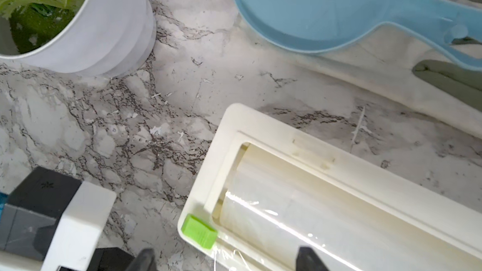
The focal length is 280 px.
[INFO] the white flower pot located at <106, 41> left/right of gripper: left
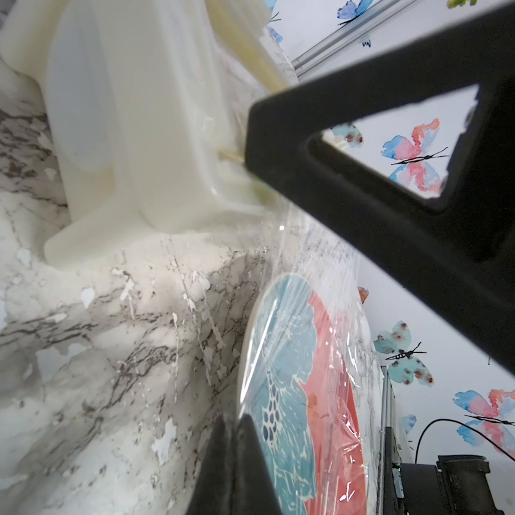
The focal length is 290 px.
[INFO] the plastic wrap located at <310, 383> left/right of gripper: right
